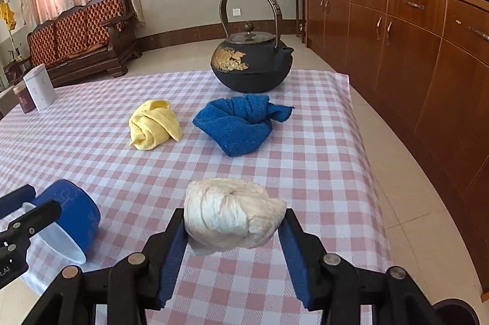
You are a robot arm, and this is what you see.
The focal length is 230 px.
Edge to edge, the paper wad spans 5 centimeters.
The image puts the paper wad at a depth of 10 centimeters.
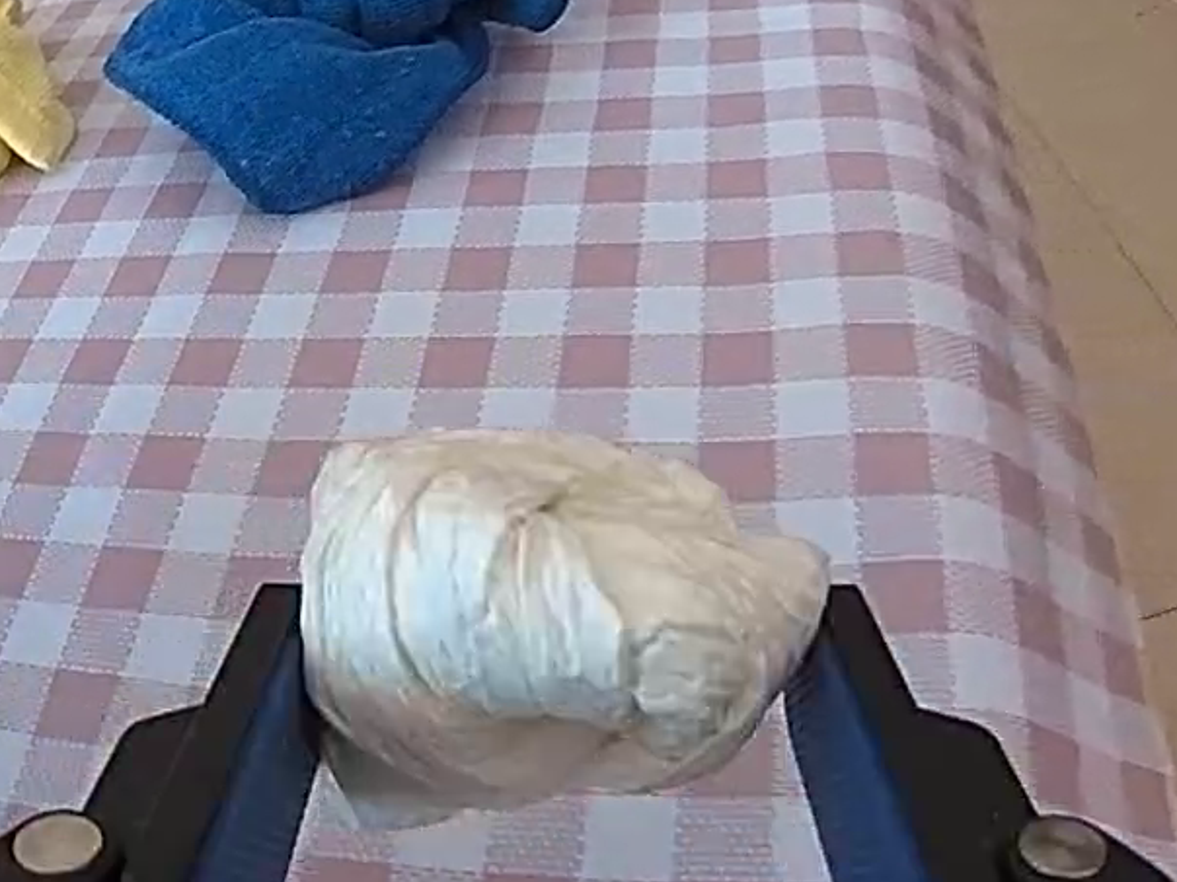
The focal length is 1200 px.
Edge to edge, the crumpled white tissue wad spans 5 centimeters.
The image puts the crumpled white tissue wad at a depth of 10 centimeters.
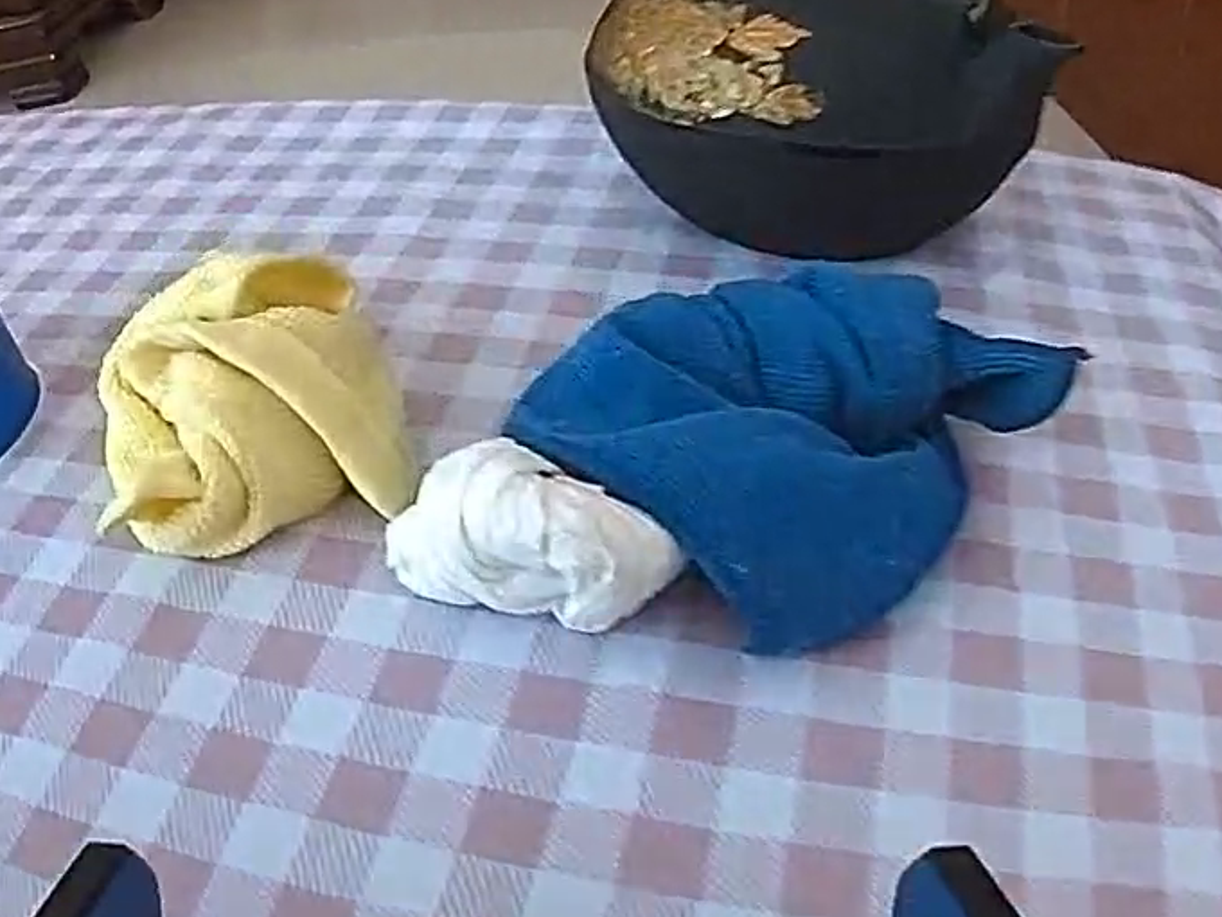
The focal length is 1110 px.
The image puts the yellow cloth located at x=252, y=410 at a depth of 24 centimeters.
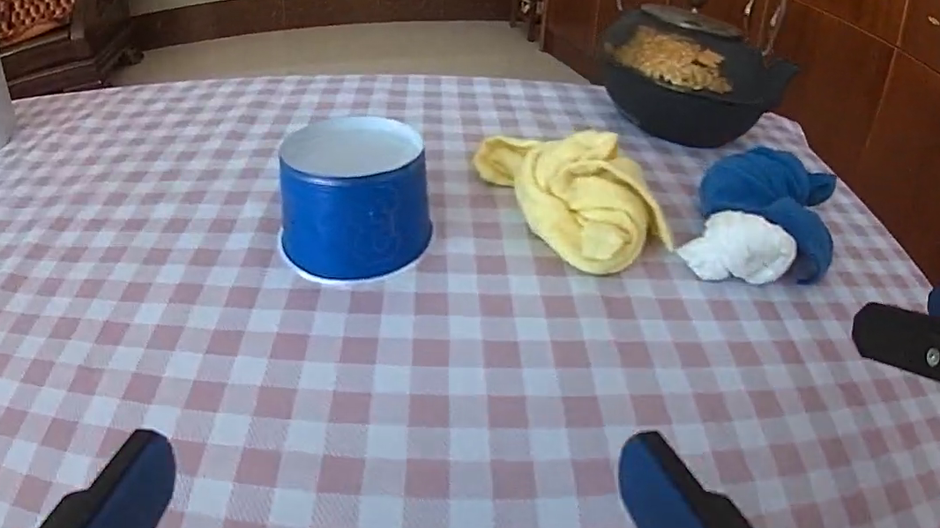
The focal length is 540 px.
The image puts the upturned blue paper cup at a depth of 23 centimeters.
